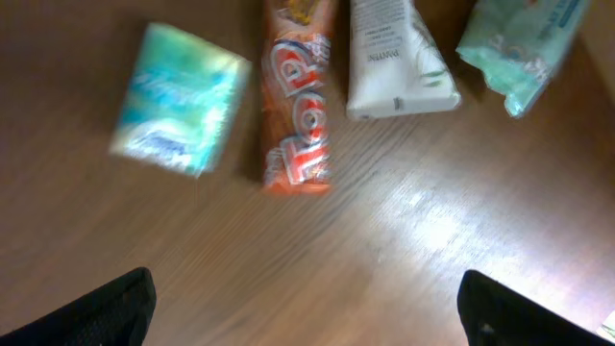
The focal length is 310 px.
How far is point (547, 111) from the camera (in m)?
0.294
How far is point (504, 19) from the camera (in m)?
0.227
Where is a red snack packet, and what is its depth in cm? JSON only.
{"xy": [298, 18], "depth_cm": 20.3}
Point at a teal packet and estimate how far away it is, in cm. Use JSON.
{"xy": [188, 77], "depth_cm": 18.5}
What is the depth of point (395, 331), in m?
0.299
